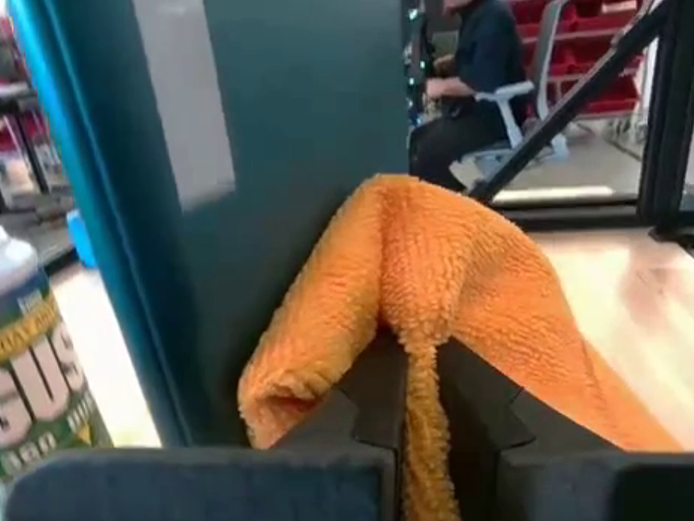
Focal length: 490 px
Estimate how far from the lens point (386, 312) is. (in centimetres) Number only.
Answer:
9.6
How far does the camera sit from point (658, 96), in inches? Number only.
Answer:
19.4
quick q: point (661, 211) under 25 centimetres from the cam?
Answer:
No.
